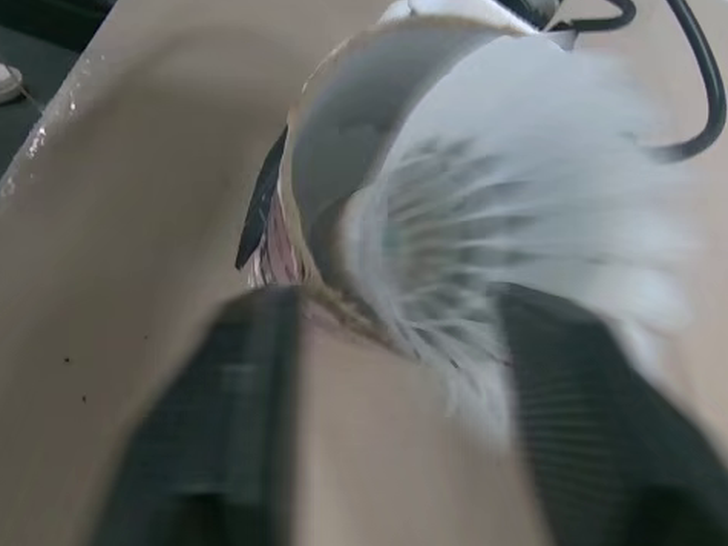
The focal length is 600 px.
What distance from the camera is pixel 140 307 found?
0.213m

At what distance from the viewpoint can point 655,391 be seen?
7.3cm

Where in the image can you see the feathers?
(523, 213)

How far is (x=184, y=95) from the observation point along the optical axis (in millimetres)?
275

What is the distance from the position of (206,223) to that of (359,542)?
132mm

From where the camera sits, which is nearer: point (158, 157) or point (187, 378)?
point (187, 378)

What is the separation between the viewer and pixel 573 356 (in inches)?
3.04

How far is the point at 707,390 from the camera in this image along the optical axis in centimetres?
29.3

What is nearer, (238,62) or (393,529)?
(393,529)

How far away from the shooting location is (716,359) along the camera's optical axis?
307 millimetres

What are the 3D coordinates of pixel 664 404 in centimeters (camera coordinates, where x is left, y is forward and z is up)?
(-3.5, 7.2, -1.5)

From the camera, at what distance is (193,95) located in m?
0.277

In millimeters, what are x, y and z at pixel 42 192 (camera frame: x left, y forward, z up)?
(123, 223, 31)

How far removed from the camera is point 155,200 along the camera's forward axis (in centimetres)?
23.9

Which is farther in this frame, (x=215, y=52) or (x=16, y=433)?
(x=215, y=52)

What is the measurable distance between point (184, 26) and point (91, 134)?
0.297 ft

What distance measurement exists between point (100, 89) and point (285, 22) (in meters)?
0.118

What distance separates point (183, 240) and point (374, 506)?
121 mm
